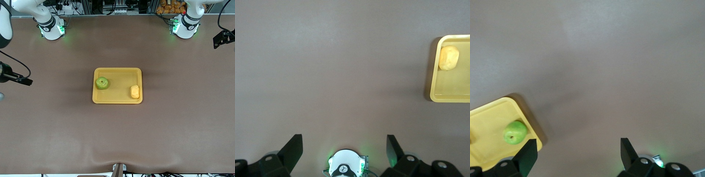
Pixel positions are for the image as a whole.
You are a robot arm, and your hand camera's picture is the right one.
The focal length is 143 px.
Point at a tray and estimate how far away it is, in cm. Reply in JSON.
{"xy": [486, 119], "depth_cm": 55.2}
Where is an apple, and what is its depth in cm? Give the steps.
Position in the image: (514, 133)
Edge pixels: (506, 126), (523, 139)
Apparent size = √((523 − 506)² + (139 − 126)²) = 21 px
Real size ≈ 7.7 cm
Distance from the camera = focal length × real size / apparent size = 143 × 7.7 / 21 = 52.4 cm
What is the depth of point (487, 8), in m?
0.44
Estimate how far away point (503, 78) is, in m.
0.51
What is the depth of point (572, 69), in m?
0.52
